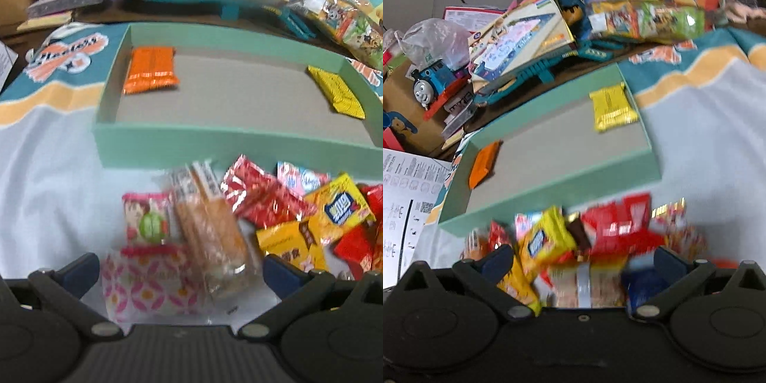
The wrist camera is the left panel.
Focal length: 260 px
measured distance the orange packet located at (151, 69) to the yellow box located at (344, 206) (m): 0.278
the yellow packet located at (336, 88) vs the yellow box located at (344, 206) nearer: yellow box
closer one (the orange packet located at (151, 69), the shallow green box located at (239, 141)): shallow green box
the spot at (291, 307) observed depth (m): 0.072
the spot at (141, 248) observed depth (m): 0.195
